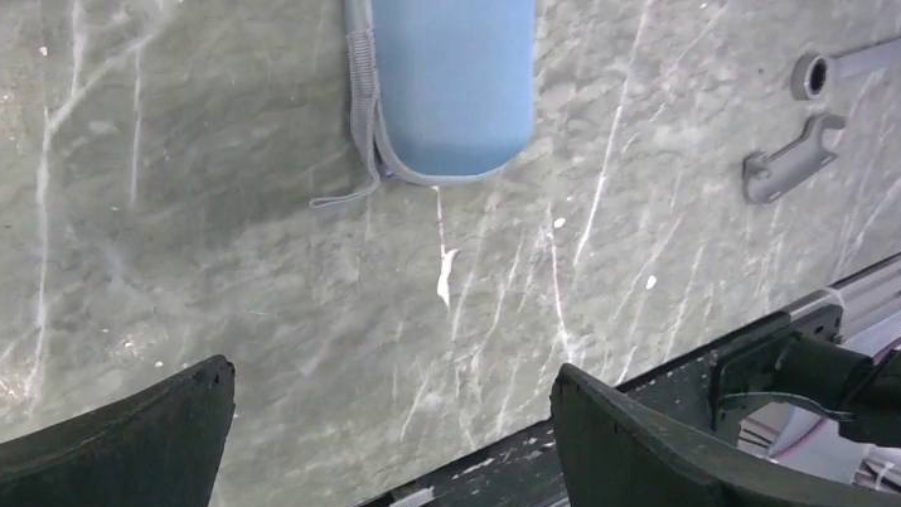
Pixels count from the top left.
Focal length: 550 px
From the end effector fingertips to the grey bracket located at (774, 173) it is 0.42 m.
